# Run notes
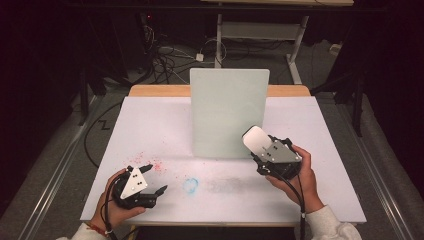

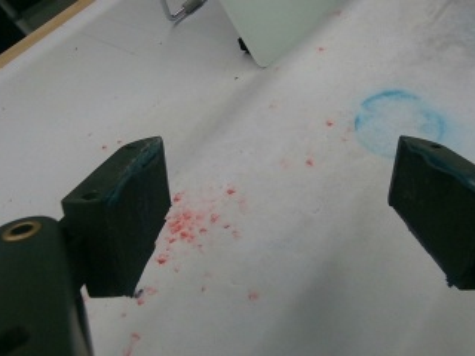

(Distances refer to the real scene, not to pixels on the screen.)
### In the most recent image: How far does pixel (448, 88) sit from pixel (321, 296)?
137 millimetres

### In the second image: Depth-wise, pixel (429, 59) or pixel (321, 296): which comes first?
pixel (321, 296)

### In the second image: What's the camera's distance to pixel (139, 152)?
99 millimetres

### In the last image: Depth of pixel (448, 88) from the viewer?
172 millimetres

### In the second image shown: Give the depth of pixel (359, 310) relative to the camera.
126 millimetres

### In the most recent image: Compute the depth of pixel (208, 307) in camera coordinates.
147 millimetres

